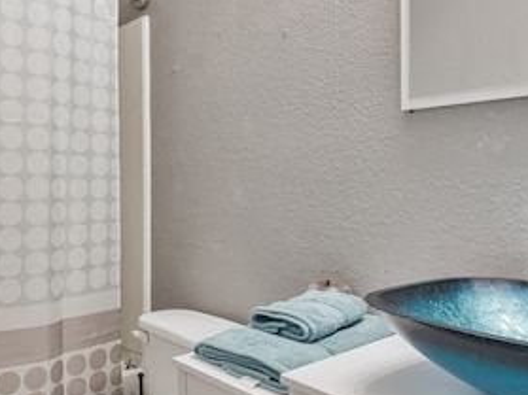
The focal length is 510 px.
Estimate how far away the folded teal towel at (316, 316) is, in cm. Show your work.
Edges: (260, 330), (361, 297)
Actual size ~ 23.2 cm
Apparent size = sqrt((361 - 260)**2 + (330 - 297)**2) = 106 px
Depth = focal length * actual size / apparent size = 510 * 23.2 / 106 = 111.6 cm
